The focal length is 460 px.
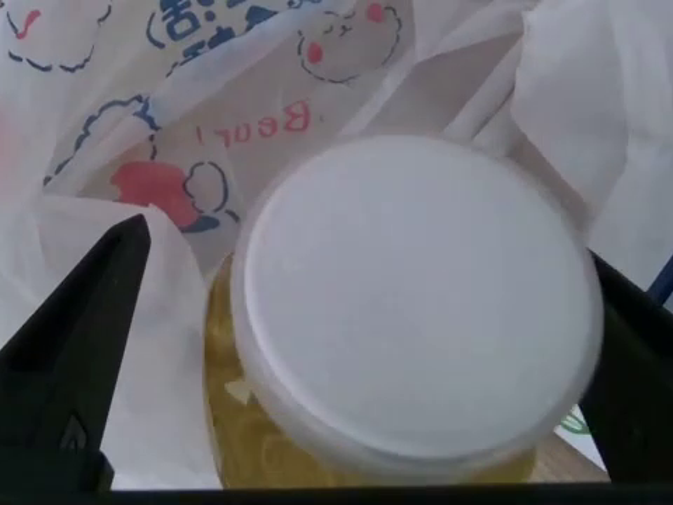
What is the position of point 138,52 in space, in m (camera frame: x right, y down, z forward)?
(-0.092, -0.093, 0.203)

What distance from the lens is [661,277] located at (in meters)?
0.175

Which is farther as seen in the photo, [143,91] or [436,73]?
[436,73]

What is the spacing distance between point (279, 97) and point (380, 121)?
0.184 feet

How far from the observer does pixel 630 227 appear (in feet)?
0.577

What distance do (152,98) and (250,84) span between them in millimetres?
57

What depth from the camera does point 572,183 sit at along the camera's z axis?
217 mm

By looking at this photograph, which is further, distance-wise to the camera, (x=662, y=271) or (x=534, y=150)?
(x=534, y=150)

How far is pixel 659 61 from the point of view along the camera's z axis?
7.34 inches

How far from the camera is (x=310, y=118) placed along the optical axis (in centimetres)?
24.6

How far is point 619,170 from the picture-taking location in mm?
197

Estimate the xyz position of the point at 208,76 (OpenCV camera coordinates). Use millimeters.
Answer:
(-65, -89, 225)

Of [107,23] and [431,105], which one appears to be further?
[431,105]

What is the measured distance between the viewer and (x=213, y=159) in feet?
0.743

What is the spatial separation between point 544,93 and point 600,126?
42 mm

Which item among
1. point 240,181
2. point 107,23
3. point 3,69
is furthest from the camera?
point 240,181

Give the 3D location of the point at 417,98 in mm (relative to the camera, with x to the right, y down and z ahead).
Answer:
(43, -83, 253)

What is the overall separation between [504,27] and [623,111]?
9.6 cm

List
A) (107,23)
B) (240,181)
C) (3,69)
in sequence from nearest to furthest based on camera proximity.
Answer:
(3,69) → (107,23) → (240,181)

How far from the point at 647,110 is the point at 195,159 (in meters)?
0.194

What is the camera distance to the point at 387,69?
0.259 metres

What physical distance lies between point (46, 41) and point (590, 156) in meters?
0.231

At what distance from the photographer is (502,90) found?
0.827ft
